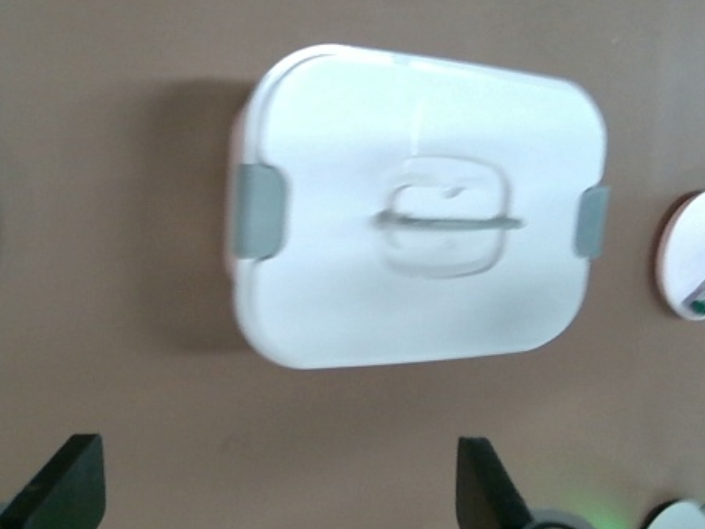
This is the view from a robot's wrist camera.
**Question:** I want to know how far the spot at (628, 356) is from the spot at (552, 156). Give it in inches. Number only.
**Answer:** 17.5

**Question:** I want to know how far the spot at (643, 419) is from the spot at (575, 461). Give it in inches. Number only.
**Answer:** 5.1

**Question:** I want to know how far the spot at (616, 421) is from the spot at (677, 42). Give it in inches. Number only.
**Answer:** 20.0

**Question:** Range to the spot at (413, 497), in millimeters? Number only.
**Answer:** 726

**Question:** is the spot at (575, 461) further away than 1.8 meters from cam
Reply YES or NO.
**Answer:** NO.

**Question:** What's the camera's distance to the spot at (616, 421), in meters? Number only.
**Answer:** 0.857

